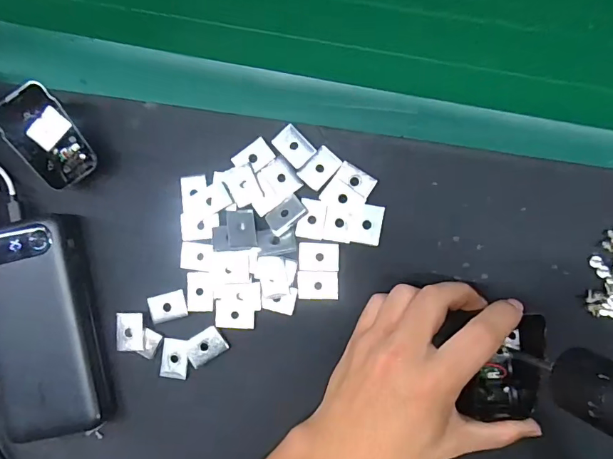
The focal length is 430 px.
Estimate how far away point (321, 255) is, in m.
0.304
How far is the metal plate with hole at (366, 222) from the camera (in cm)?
30.3
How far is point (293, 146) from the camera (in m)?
0.308
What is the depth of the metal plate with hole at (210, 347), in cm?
31.1
